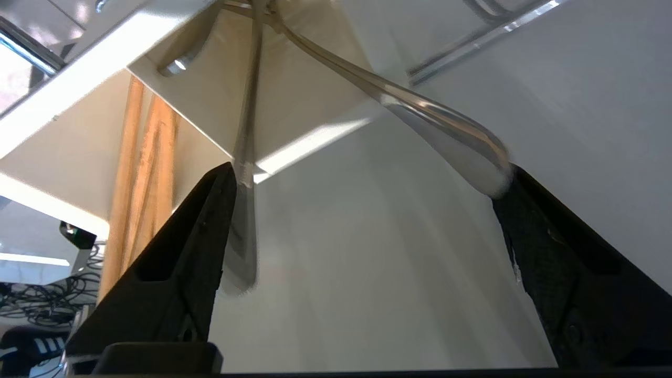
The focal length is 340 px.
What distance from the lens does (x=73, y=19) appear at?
57.0 cm

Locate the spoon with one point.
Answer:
(445, 137)

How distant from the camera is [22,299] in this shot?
102.8 cm

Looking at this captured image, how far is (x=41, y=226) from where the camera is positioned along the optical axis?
596 millimetres

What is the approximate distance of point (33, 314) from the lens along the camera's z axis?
108.6cm

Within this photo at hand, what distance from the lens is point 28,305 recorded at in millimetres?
1051

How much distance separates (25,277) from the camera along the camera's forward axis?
661mm

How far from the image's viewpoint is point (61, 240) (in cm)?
62.6

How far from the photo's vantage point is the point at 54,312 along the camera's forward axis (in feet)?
3.606
